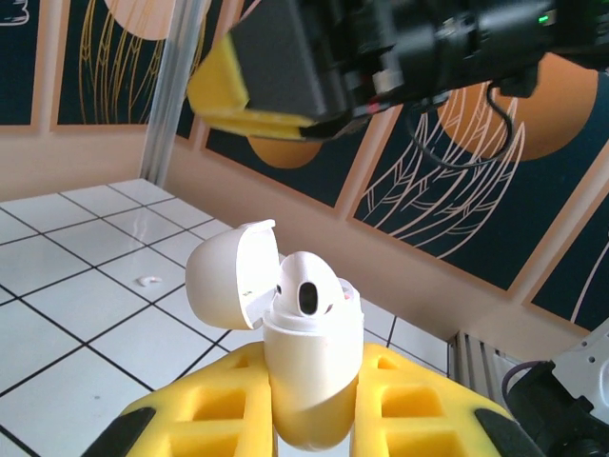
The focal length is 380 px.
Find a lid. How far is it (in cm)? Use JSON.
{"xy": [233, 267], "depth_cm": 7.6}
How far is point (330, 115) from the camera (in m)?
0.183
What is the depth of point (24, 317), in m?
0.394
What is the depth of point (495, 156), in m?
0.612
